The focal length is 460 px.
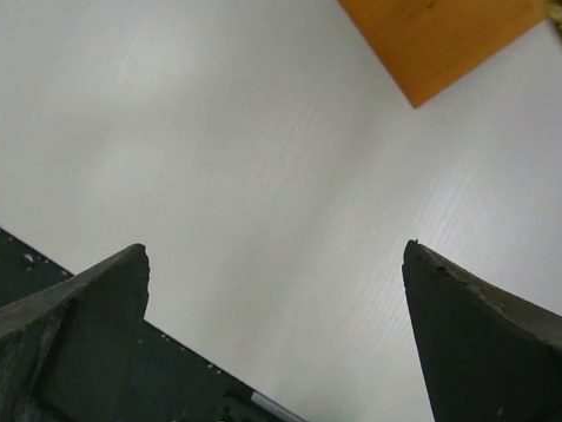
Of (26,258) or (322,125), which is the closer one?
(322,125)

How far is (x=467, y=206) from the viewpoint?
0.38 meters

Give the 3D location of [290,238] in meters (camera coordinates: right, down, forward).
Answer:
(0.009, 0.025, 0.417)

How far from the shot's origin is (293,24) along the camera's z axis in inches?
15.02

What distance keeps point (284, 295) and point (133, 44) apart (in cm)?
26.9

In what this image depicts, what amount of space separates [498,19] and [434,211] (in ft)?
0.51

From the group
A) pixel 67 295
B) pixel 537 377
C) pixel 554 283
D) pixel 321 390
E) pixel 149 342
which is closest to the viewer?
pixel 537 377

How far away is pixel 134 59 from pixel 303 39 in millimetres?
158

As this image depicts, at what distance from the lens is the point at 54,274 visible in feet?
1.58

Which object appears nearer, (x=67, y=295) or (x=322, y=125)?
(x=67, y=295)

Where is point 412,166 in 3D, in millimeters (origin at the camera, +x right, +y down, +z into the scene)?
(110, -37, 380)

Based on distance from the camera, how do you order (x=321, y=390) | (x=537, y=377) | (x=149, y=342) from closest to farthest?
(x=537, y=377), (x=321, y=390), (x=149, y=342)

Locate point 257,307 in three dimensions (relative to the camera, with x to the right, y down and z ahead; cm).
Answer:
(-2.2, 8.9, 43.7)

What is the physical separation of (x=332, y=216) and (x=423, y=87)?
0.13m

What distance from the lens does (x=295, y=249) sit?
1.371 ft

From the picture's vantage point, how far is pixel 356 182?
1.292 feet

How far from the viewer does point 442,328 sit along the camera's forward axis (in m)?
0.11

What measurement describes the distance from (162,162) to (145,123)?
0.129 feet

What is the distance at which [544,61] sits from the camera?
1.125 ft

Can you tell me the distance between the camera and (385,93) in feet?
1.23

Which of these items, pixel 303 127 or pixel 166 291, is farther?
pixel 166 291

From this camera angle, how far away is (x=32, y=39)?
1.447 ft

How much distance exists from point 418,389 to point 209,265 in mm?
221
